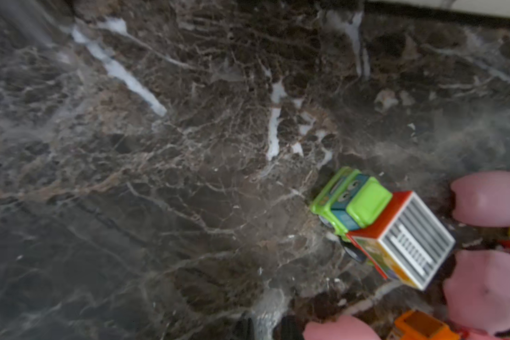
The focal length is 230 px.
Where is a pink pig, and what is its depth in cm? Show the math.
Pixel: (496, 196)
Opposite edges: (494, 171), (502, 227)
Size in the image = √((502 - 494)² + (227 - 171)²) = 57 px
Actual size ≈ 3.0 cm
Distance = focal length · actual size / size in the image = 230 · 3.0 / 57 = 12.1 cm
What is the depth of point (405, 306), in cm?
13.7
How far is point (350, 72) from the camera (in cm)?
13.4
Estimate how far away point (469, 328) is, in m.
0.12
